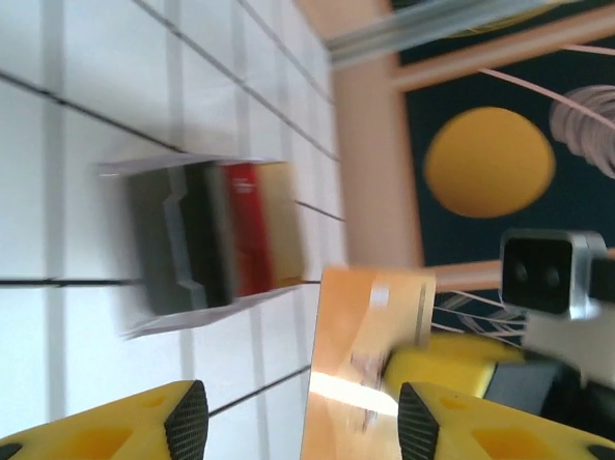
The tan card seen at (366, 352) lies ahead of the gripper tips, along the gripper axis, by 6.2 cm.
In the left-right direction, the tan card seen at (366, 352) is displaced from the claw by 2.7 cm to the right.
